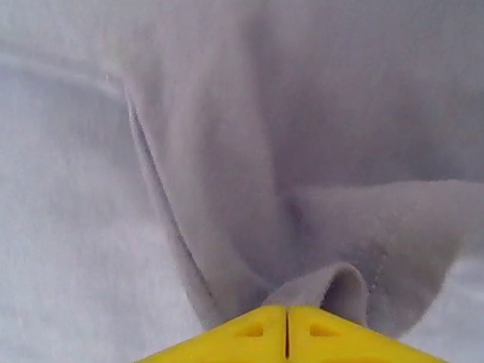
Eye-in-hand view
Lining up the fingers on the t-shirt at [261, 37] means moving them 0.8 cm to the left and 3.8 cm up.
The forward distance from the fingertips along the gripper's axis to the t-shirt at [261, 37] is 9.0 cm.
